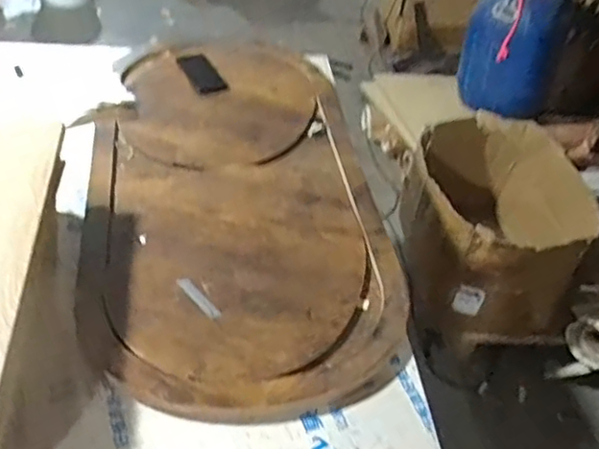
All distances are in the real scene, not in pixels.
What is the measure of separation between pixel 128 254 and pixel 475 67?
1780 mm

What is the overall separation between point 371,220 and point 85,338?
0.562 m

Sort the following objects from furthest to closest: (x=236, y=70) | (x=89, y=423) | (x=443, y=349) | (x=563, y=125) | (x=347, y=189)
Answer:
(x=563, y=125) → (x=443, y=349) → (x=236, y=70) → (x=347, y=189) → (x=89, y=423)

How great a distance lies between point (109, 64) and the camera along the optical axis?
147.1cm

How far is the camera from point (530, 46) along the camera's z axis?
2277mm

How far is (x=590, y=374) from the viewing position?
6.742ft

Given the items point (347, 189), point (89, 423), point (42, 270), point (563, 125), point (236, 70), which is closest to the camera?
point (89, 423)

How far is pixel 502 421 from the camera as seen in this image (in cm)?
211.7

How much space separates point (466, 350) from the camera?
2.125 m

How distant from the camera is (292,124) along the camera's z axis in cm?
141.8

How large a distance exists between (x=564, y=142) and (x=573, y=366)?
106.3 cm

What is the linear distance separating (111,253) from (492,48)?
173.6cm

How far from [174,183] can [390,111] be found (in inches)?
55.51

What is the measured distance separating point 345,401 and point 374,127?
6.228 ft

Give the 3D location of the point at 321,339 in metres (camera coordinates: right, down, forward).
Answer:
(0.034, 0.182, 0.991)

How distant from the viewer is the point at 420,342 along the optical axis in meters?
2.186

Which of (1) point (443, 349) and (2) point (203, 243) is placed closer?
(2) point (203, 243)

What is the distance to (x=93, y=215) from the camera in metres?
1.175

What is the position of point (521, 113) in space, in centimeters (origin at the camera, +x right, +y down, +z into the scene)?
(85.1, -42.5, 238.9)

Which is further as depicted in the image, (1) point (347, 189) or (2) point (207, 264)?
(1) point (347, 189)

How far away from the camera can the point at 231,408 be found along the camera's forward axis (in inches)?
35.57

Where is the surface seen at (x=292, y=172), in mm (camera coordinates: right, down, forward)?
(-15, -111, 1321)

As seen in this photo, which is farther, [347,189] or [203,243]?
[347,189]
